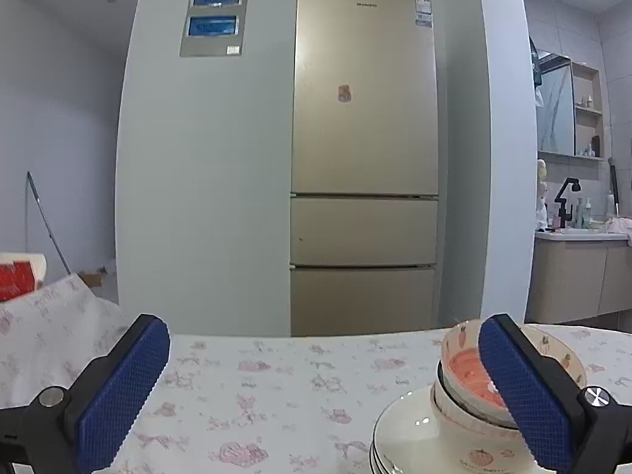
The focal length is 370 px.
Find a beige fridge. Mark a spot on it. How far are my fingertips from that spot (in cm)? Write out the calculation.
Where the fingertips would meet: at (324, 304), depth ≈ 13.1 cm
Beige fridge: at (363, 123), depth ≈ 125.0 cm
Ahead = object depth − fingertip depth = 125.0 − 13.1 = 111.9 cm
Right of the fingertips ≈ 13.4 cm
Down from the fingertips ≈ -32.3 cm
Distance = √(ahead² + right² + down²) = √(111.9² + 13.4² + (-32.3)²) = 117.2 cm
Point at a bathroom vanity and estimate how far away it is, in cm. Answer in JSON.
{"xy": [586, 274], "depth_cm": 140.3}
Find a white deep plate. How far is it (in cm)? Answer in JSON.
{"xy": [414, 457], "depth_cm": 25.8}
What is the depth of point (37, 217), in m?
2.309
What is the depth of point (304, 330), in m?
1.262
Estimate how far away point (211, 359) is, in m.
0.487
